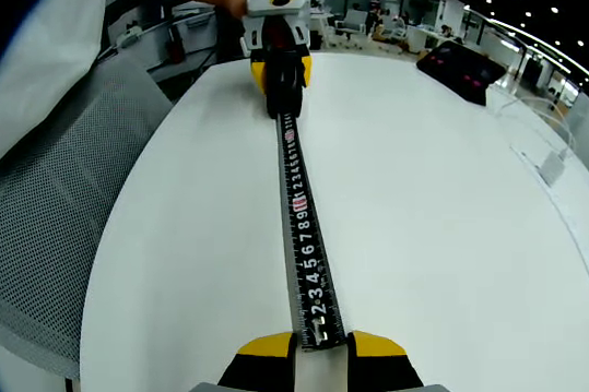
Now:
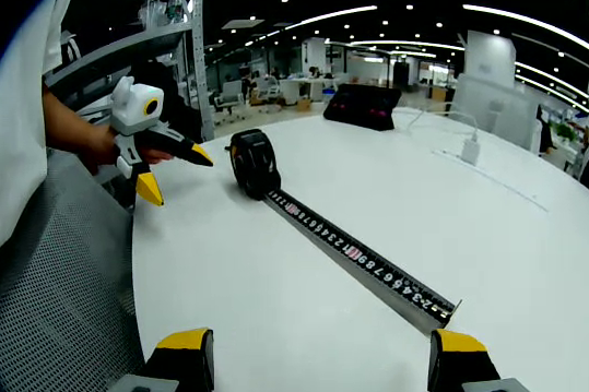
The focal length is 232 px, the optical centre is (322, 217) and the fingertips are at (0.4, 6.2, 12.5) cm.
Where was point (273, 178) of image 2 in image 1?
[294, 98]
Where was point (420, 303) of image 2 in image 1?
[312, 301]
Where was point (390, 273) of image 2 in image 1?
[313, 246]
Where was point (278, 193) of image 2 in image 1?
[291, 117]
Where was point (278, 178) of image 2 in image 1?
[299, 99]
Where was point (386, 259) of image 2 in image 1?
[321, 229]
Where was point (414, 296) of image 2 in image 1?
[314, 290]
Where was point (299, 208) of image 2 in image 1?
[296, 136]
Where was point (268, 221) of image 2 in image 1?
[264, 141]
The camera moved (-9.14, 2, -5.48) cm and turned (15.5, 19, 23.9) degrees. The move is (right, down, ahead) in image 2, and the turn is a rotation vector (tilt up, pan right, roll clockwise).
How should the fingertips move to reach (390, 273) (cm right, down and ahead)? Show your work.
Same point in image 1: (313, 246)
Lens distortion: small
With the camera's turn undone = (313, 246) rotated by (-15.5, -19, -23.9) degrees = (259, 335)
Shift in x = 259 − 390 = -131 px
Pixels from centre = 259 − 322 = -63 px
Depth = (focal length × move right − pixels from centre × move ahead) ÷ shift = (232 × (-9.14) − (-63) × (-5.48)) ÷ (-131) = (-2120.48 − 345.24) ÷ (-131) = -2465.72 ÷ (-131) = 18.8 cm
Right of the camera ≈ 5.8 cm
Down from the camera ≈ 4.8 cm
From the fingertips = (right, down, depth) − fingertips = (5.8, 4.8, 18.8) − (0.4, 6.2, 12.5) = (5.4, -1.4, 6.3) cm
Between the fingers? no
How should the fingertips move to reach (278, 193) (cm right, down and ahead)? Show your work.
Same point in image 1: (291, 117)
Lens distortion: small
With the camera's turn undone = (291, 117) rotated by (-15.5, -19, -23.9) degrees = (184, 214)
Shift in x = 184 − 278 = -94 px
Pixels from centre = 184 − 322 = -138 px
Depth = (focal length × move right − pixels from centre × move ahead) ÷ shift = (232 × (-9.14) − (-138) × (-5.48)) ÷ (-94) = (-2120.48 − 756.24) ÷ (-94) = -2876.72 ÷ (-94) = 30.6 cm
Right of the camera ≈ -6.0 cm
Down from the camera ≈ -3.1 cm
From the fingertips = (right, down, depth) − fingertips = (-6.0, -3.1, 30.6) − (0.4, 6.2, 12.5) = (-6.4, -9.3, 18.1) cm
Between the fingers? no
